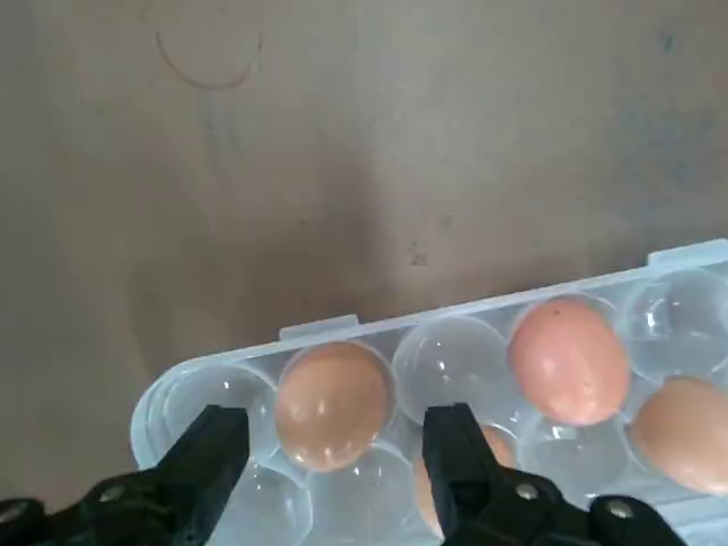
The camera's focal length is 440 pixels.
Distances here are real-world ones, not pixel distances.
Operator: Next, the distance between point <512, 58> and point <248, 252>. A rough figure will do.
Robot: 14 cm
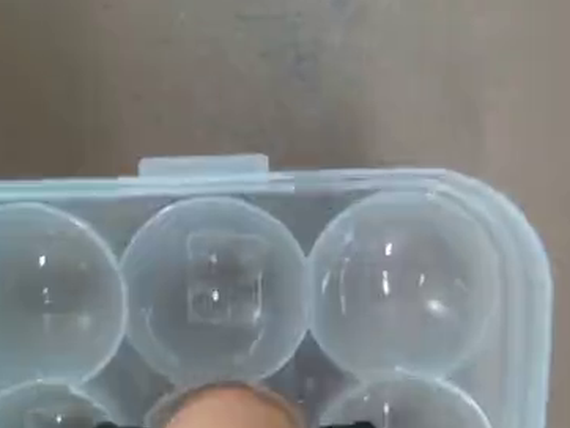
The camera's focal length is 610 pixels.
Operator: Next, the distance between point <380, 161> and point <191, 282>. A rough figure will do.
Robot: 6 cm
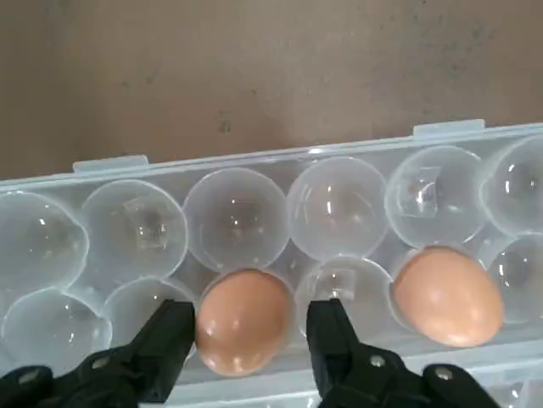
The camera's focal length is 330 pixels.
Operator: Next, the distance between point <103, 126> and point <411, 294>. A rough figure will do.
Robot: 17 cm
